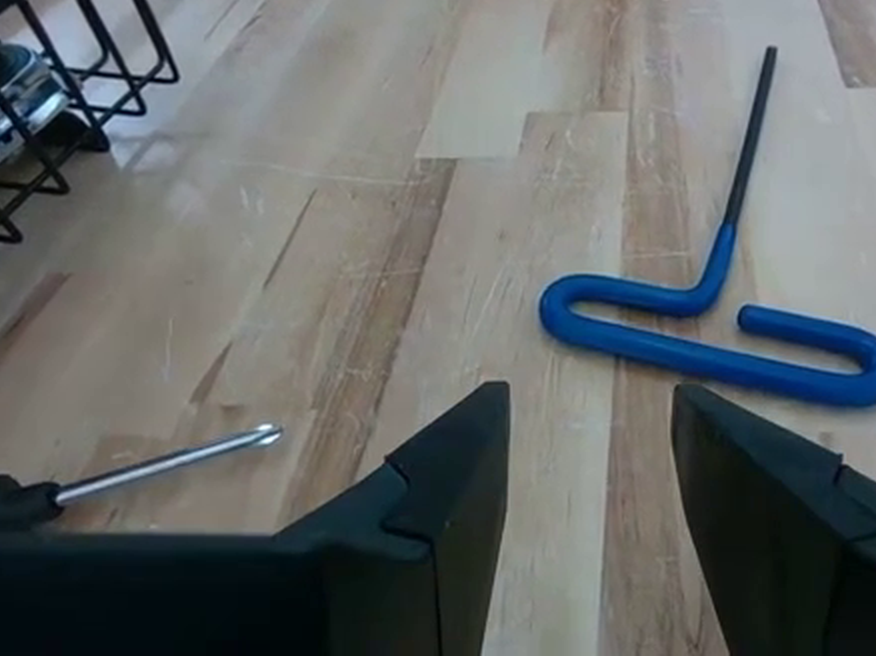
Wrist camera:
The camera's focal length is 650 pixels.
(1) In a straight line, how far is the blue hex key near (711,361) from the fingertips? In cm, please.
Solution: 8.6
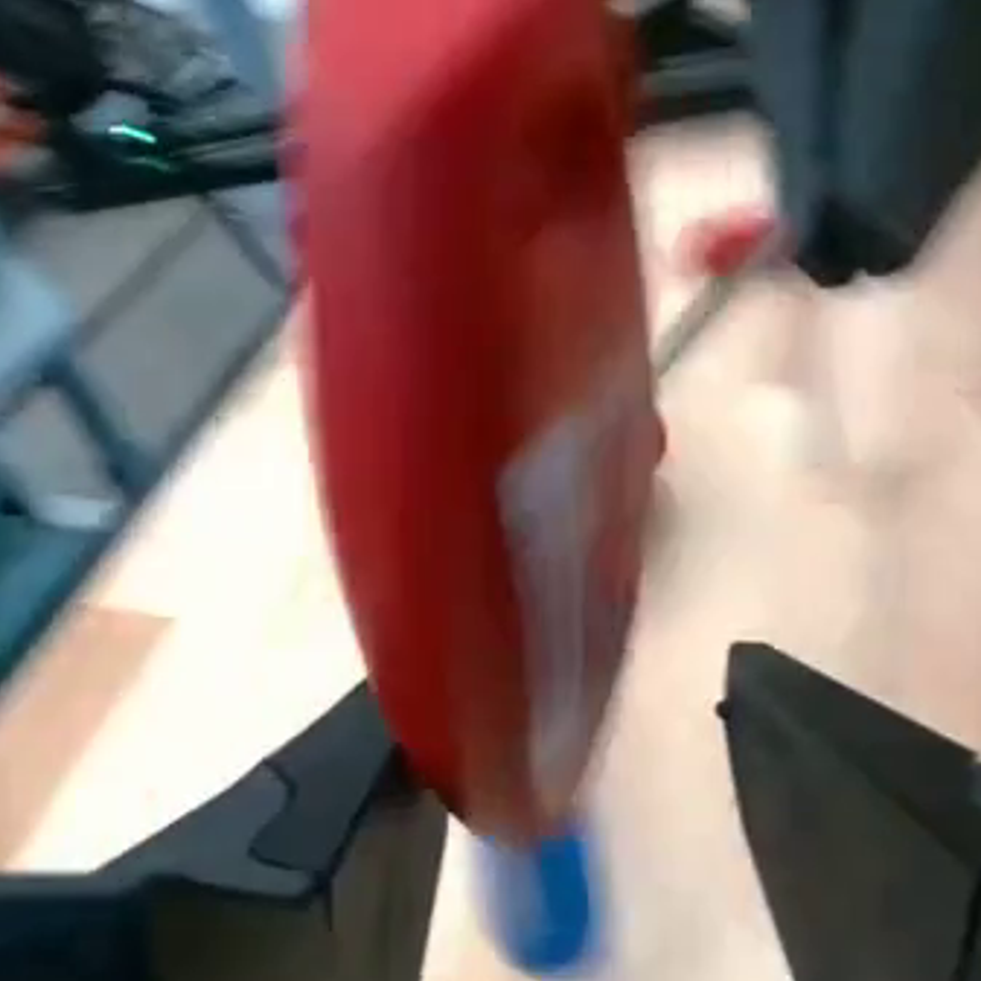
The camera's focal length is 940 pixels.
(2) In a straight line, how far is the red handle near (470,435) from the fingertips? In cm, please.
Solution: 5.6
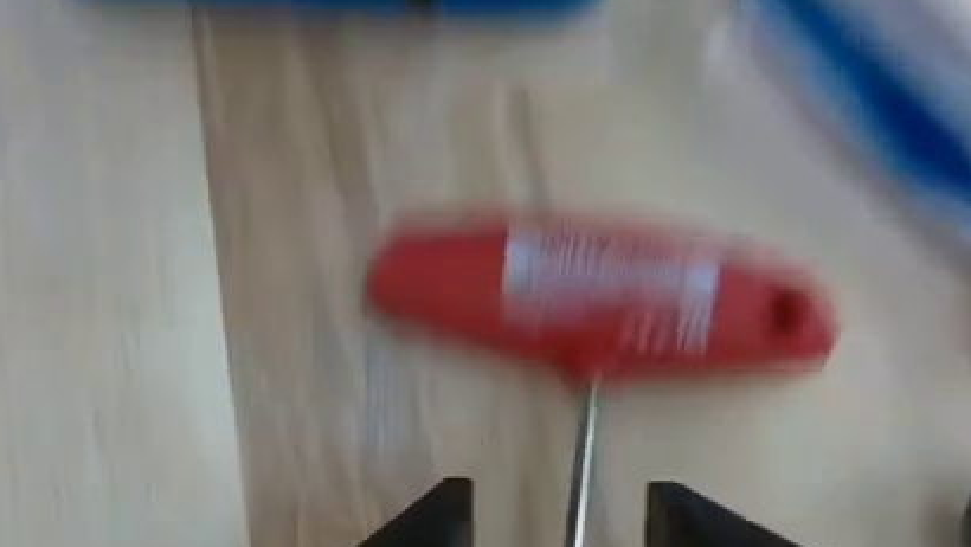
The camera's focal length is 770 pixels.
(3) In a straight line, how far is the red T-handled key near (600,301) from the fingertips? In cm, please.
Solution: 3.4
